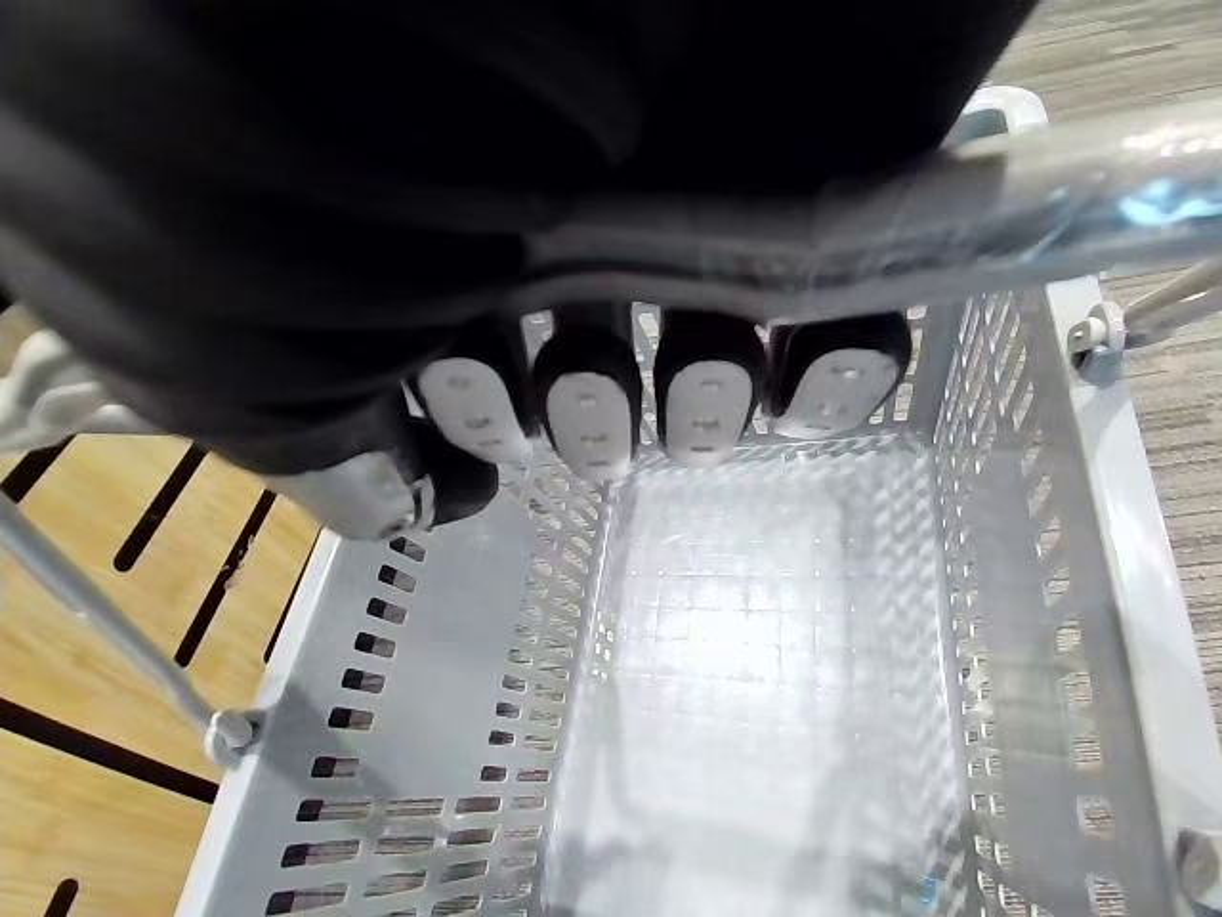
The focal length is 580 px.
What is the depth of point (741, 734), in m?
0.318
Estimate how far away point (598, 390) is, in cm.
8.5
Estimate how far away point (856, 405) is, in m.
0.091
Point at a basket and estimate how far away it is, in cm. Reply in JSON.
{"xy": [875, 669], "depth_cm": 31.0}
